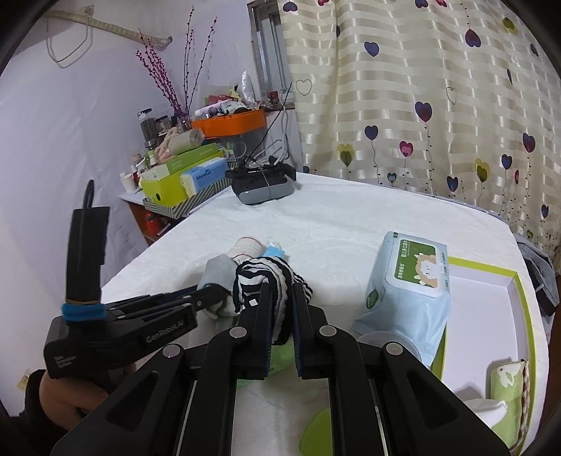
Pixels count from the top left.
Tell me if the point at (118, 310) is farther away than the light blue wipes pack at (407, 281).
no

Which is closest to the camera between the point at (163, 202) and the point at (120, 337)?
point at (120, 337)

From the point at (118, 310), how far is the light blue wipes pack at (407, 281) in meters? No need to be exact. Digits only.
0.26

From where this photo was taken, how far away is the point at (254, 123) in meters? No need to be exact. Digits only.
0.74

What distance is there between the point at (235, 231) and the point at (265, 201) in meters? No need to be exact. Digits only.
0.12

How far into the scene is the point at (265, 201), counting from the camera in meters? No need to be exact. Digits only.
0.50

